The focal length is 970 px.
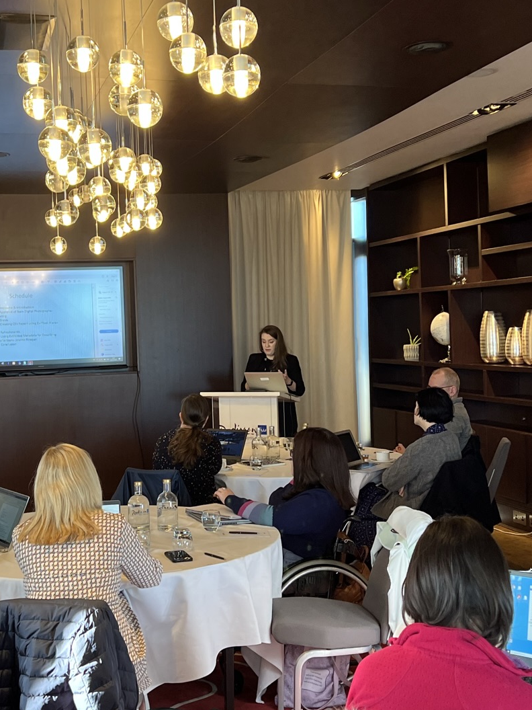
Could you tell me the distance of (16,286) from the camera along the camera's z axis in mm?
9185

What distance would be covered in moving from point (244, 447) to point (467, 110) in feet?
10.2

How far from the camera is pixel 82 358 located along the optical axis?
9.38 metres

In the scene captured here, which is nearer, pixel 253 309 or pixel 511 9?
pixel 511 9

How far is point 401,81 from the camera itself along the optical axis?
5.69 meters

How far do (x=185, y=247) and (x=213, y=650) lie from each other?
6.24 meters

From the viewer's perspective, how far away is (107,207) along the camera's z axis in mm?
5763

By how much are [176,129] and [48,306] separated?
3145 mm

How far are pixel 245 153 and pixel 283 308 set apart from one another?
3.96 m

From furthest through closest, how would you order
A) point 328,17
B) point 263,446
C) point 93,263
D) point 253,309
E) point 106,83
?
1. point 253,309
2. point 93,263
3. point 263,446
4. point 106,83
5. point 328,17

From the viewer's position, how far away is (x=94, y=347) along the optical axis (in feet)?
30.9

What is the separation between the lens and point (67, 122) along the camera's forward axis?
3832 mm

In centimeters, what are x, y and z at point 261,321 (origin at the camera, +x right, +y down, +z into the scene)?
(-6, -39, 1148)

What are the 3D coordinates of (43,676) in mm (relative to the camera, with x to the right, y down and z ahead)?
(-661, 952, 2828)

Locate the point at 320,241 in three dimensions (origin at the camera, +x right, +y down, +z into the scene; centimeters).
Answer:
(64, -135, 1170)

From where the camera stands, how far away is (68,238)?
9349mm

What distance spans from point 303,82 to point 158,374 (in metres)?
4.54

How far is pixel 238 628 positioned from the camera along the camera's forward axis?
3.96 metres

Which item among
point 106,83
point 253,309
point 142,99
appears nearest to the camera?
point 142,99

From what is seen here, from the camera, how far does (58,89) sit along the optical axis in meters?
5.65

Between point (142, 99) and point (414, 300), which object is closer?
point (142, 99)

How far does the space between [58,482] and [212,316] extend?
6553mm
